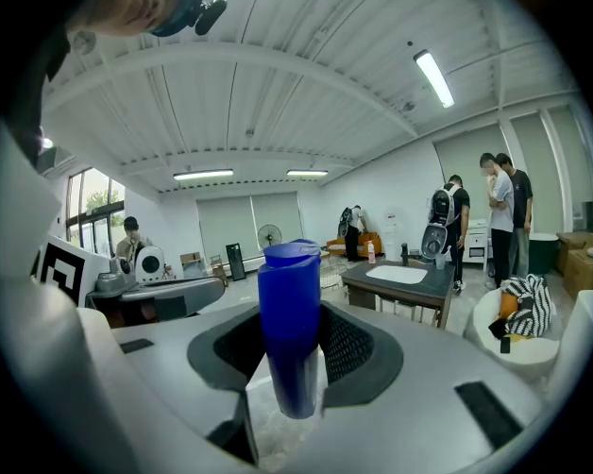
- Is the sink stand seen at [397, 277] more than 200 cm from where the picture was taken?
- no
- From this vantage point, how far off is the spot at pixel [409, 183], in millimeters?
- About 2663 mm from the camera.
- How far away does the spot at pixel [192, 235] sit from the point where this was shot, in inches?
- I'd say 143.6 in.
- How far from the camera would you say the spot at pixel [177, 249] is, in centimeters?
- Roughly 342.7 cm.
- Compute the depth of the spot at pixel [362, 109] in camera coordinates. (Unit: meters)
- 1.632 m.
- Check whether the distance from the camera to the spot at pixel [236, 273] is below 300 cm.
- no
